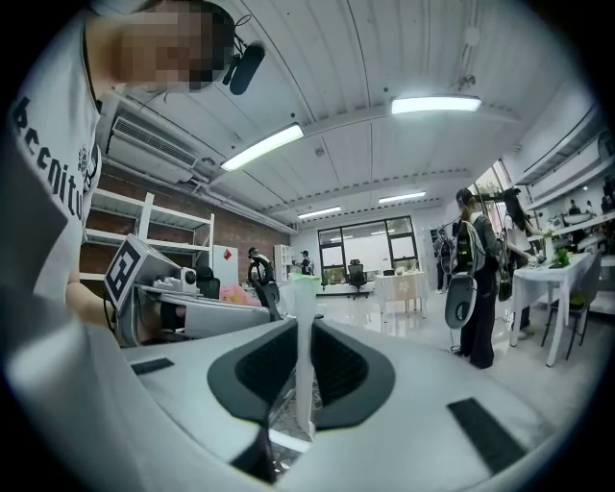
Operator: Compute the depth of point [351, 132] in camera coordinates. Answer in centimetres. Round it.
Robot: Roughly 166 cm
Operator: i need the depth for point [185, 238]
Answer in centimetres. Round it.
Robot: Roughly 197 cm
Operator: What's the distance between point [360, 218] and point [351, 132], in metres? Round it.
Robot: Roughly 3.08 m
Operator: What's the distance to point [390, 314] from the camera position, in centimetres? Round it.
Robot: Roughly 222 cm
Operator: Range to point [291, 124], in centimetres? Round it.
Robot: Roughly 122 cm
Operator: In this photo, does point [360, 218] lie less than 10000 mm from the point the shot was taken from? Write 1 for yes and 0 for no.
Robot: 1
